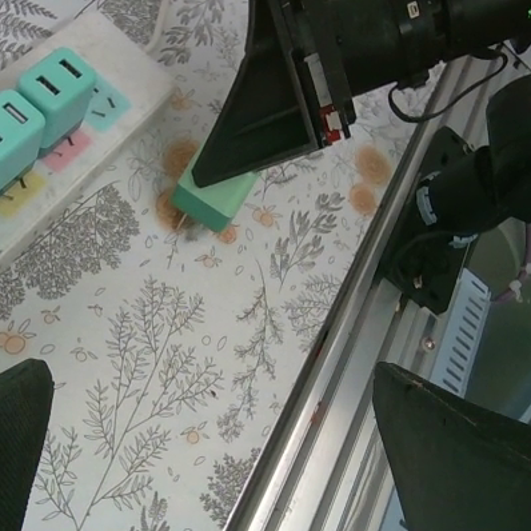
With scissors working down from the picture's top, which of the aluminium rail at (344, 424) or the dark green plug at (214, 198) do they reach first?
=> The dark green plug.
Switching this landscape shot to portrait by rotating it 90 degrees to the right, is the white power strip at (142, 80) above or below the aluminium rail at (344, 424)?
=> Above.
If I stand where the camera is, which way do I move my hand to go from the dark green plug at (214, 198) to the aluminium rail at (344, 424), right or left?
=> Right.
